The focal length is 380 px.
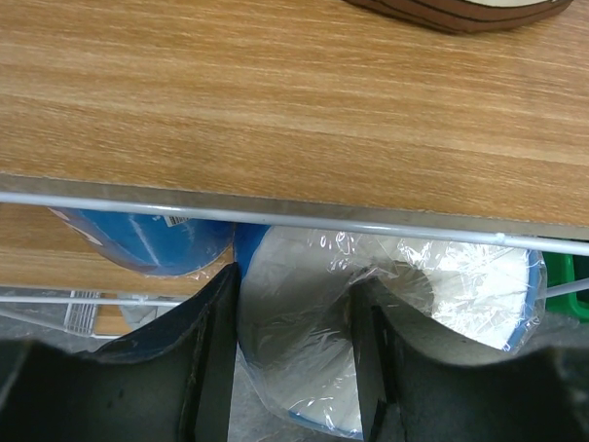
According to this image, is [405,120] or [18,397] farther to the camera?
[405,120]

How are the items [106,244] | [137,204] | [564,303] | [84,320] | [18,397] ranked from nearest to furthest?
[18,397], [137,204], [106,244], [84,320], [564,303]

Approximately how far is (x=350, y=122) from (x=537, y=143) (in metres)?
0.054

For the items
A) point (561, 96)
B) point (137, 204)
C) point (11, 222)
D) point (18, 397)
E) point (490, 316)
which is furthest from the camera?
point (11, 222)

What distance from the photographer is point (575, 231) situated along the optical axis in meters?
0.099

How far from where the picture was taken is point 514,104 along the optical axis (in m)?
0.108

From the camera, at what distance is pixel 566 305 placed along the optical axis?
19.90 inches

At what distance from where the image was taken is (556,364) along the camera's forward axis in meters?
0.034

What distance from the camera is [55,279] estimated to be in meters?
0.224

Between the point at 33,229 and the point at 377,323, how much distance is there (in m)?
0.227

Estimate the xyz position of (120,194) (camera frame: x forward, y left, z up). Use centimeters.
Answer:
(8.3, 3.8, 0.6)

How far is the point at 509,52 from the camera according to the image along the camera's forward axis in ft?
0.378

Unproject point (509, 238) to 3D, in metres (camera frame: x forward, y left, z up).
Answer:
(0.103, -0.059, -0.005)

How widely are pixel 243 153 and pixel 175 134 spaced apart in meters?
0.016

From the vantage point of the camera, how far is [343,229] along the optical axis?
9.6cm

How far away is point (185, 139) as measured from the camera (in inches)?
3.37

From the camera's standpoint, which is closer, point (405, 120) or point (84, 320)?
point (405, 120)

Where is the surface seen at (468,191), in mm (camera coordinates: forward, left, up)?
(94, -43, 7)

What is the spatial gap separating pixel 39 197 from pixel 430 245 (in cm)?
11.7

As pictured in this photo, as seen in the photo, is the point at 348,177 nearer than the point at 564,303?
Yes

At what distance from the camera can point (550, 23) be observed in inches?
4.88

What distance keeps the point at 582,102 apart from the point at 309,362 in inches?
4.75

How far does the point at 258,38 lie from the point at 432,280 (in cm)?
9.9
